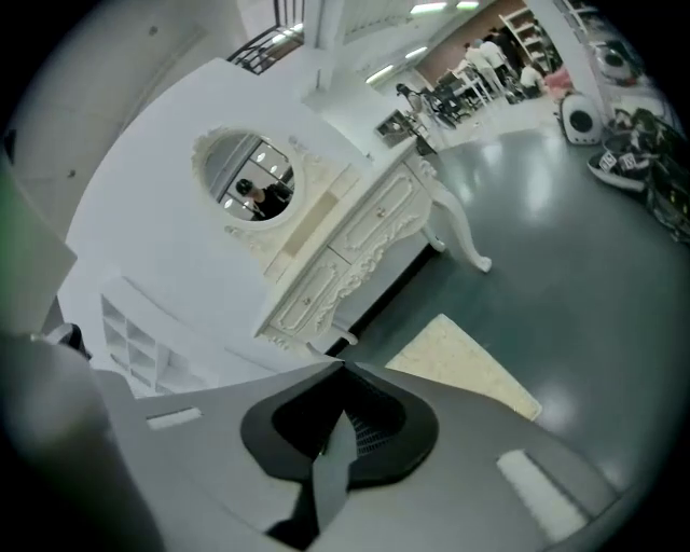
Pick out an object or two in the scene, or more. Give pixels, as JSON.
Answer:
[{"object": "stool", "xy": [465, 361]}]

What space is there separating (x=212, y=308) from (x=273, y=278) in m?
0.561

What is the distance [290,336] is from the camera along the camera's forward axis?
0.642 meters

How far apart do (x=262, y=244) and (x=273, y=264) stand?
15.9cm

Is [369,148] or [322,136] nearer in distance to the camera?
[322,136]

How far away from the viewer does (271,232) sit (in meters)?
0.811

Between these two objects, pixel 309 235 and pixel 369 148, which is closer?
pixel 309 235

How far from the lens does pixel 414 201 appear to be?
0.511 metres

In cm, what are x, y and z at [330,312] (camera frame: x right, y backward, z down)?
(-6.2, -62.8, 12.3)

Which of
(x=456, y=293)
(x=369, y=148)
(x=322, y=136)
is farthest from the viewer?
(x=369, y=148)

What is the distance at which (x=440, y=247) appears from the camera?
1.032 meters

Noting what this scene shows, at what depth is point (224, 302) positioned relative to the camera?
2.996ft

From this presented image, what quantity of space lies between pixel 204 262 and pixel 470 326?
4.945 ft

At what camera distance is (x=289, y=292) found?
0.553 meters

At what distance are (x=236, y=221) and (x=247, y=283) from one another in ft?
1.195

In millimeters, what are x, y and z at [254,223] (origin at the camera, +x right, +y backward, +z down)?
(-483, -774, -303)

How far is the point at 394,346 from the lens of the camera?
96.0 centimetres

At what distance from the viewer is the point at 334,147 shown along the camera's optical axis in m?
0.713
